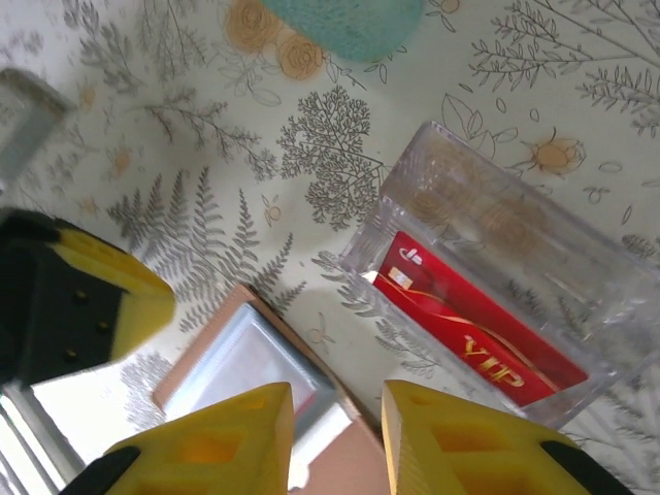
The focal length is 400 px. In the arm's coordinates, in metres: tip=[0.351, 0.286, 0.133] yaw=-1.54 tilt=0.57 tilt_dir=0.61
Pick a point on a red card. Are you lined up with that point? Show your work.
Red card: at (469, 345)
Spot straight below the gripper: (413, 321)
Error right in the picture ≈ 0.028 m
Error up in the picture ≈ -0.006 m
Picture right, in the arm's axes = (cos(yaw), sin(yaw)) = (cos(-1.54), sin(-1.54)) = (0.031, -1.000)
Picture up, in the arm's axes = (-sin(yaw), cos(yaw)) = (1.000, 0.031)
Move = error right × picture right + error up × picture up = 0.028 × (0.031, -1.000) + (-0.006) × (1.000, 0.031) = (-0.005, -0.028) m
Target = tip + move = (0.351, 0.286) + (-0.005, -0.028) = (0.346, 0.258) m
Length of the move = √((-0.005)² + (-0.028)²) = 0.028 m
Lined up (within 0.02 m)? 0.028 ≥ 0.02, so no
